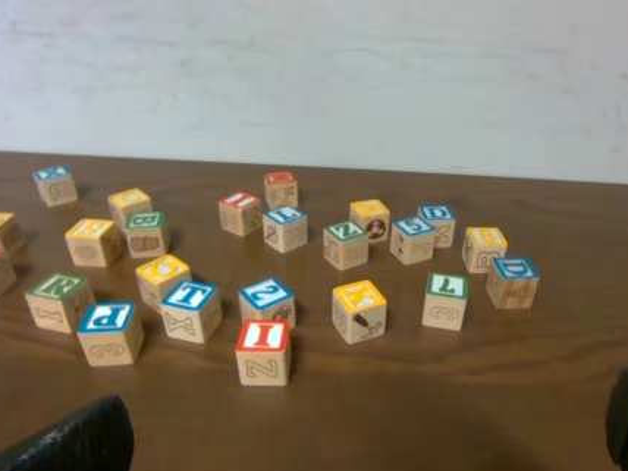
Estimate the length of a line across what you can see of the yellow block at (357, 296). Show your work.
True span ≈ 2.7 cm
Opposite edges: (341, 300), (378, 291)
Span in the image = sqrt((378 - 341)^2 + (300 - 291)^2) = 38 px
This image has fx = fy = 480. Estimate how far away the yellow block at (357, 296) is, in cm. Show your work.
Distance from the camera = focal length * true span / span in the image = 480 * 2.7 / 38 = 34.1 cm
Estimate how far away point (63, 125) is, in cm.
58.8
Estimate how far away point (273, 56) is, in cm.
53.7
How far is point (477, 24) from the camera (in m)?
0.513
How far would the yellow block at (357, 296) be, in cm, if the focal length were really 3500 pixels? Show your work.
Distance from the camera = focal length * true span / span in the image = 3500 * 2.7 / 38 = 248.7 cm
